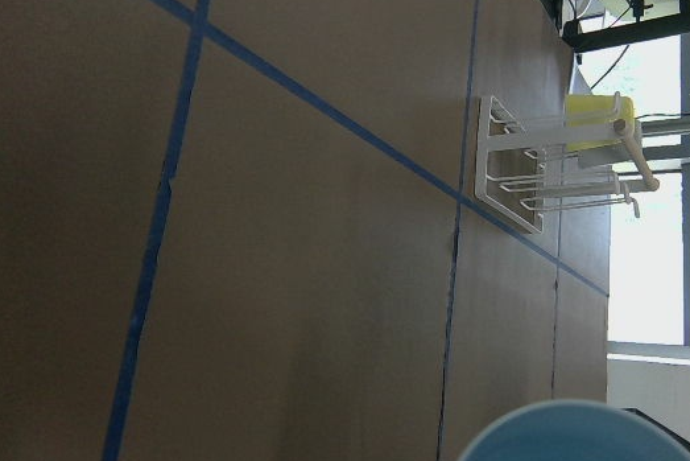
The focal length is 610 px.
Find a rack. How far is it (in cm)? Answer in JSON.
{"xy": [505, 161], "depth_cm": 84.4}
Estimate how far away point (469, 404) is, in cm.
71.4
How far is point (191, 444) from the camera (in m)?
0.369
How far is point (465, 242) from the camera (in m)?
0.720
